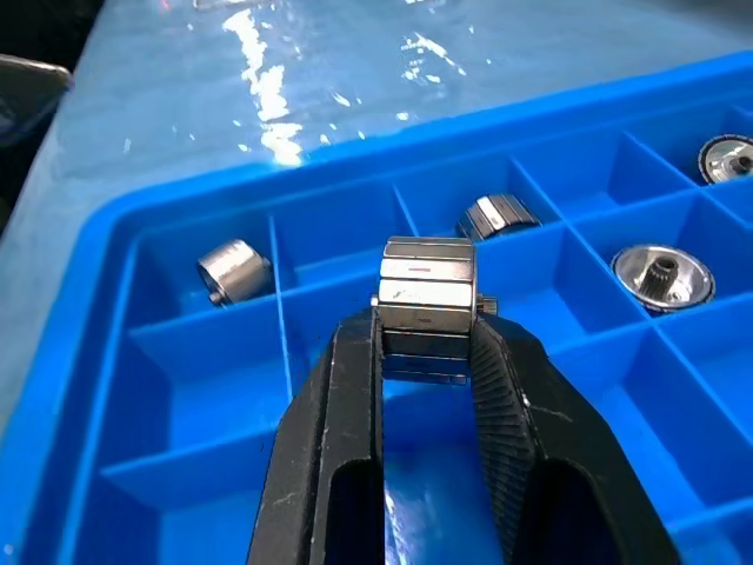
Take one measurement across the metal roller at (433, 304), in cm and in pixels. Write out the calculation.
True size ~ 3.3 cm
Edges: (429, 379), (438, 238)
Size in the image = sqrt((438 - 429)**2 + (379 - 238)**2) = 141 px
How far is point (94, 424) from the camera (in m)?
0.119
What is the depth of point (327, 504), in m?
0.055
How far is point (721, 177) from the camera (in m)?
0.182
